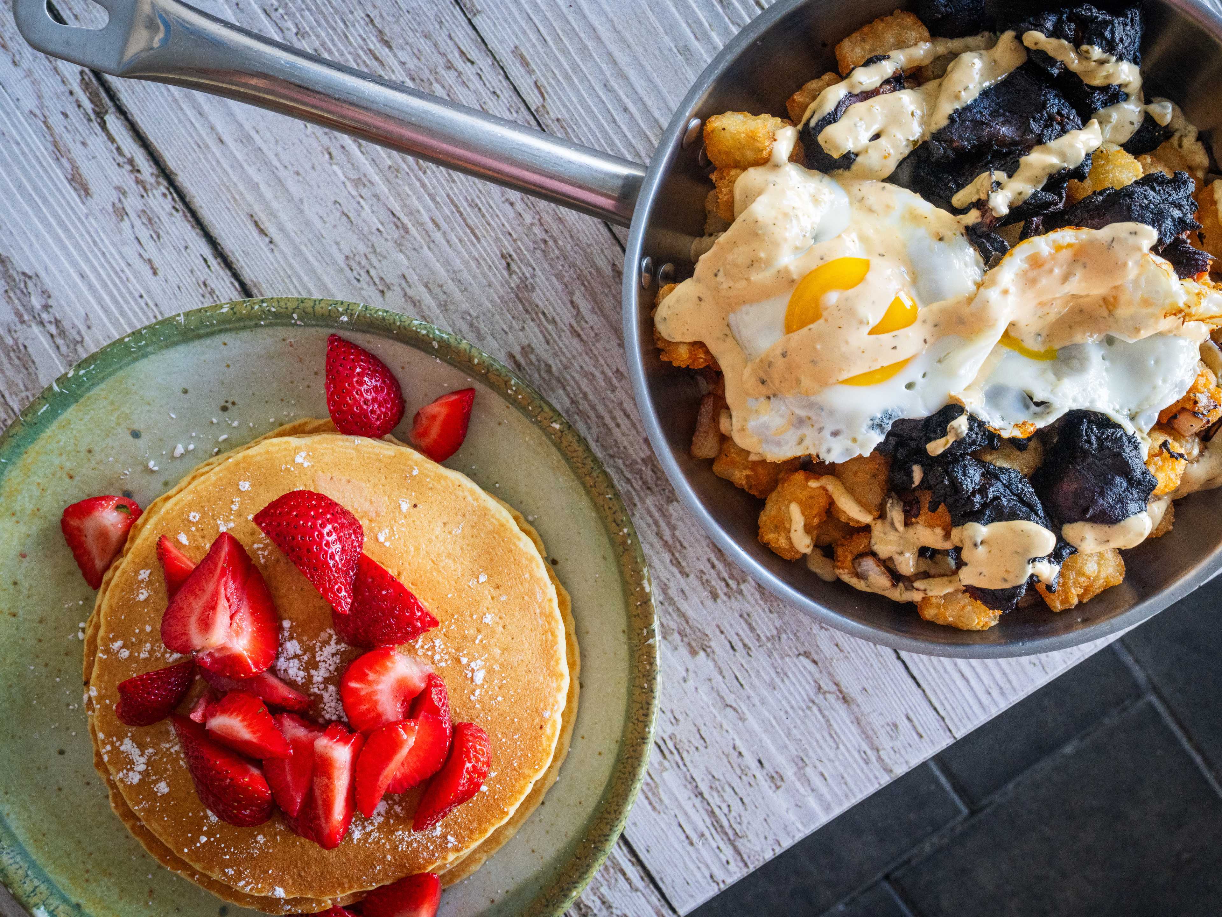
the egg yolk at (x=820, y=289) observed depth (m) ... 0.340
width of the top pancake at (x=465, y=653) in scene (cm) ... 15.1
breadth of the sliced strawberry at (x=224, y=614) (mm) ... 36
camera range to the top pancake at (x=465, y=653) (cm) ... 37.8
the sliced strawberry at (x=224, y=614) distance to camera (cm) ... 35.5
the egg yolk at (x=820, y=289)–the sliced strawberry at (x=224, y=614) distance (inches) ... 8.2
